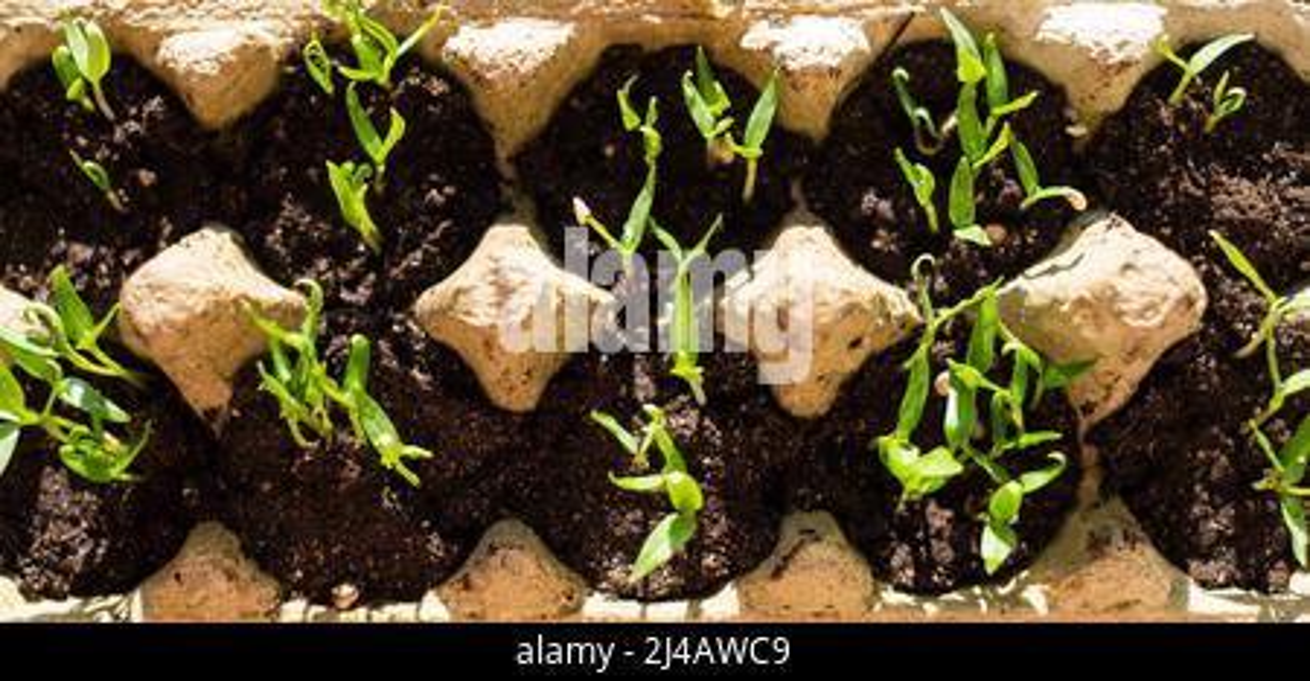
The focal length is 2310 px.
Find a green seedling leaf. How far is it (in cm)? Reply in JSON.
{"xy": [374, 135], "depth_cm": 35.4}
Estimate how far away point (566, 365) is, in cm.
35.5
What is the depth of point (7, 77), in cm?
36.5
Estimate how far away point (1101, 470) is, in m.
0.36
